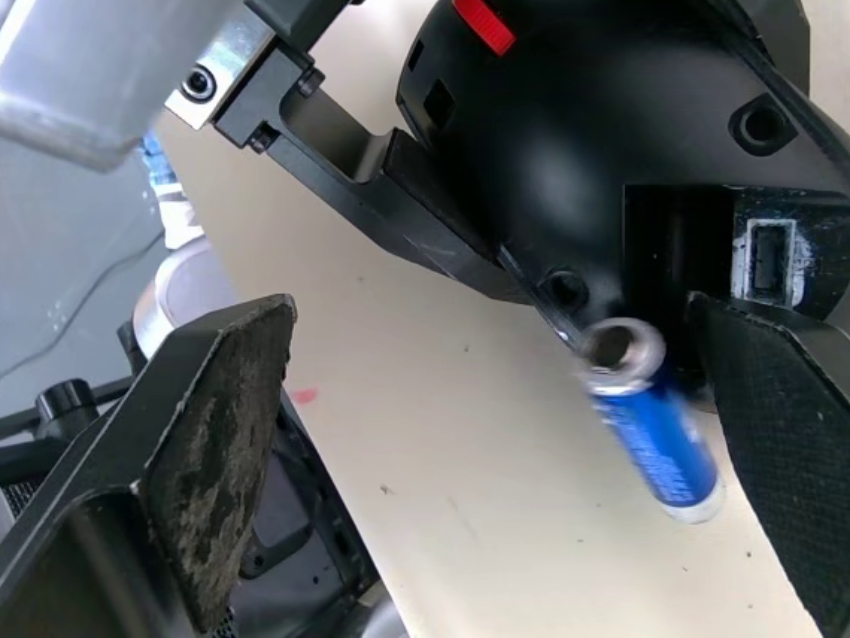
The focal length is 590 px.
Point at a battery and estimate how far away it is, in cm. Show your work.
Pixel: (659, 437)
Edge pixels: (604, 319), (690, 522)
Apparent span = sqrt((690 - 604)^2 + (522 - 319)^2) = 220 px
Physical span ≈ 3.9 cm
Distance from the camera = focal length * physical span / apparent span = 590 * 3.9 / 220 = 10.5 cm
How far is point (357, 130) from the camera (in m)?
0.12
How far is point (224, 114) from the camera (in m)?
0.09
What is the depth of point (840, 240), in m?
0.09
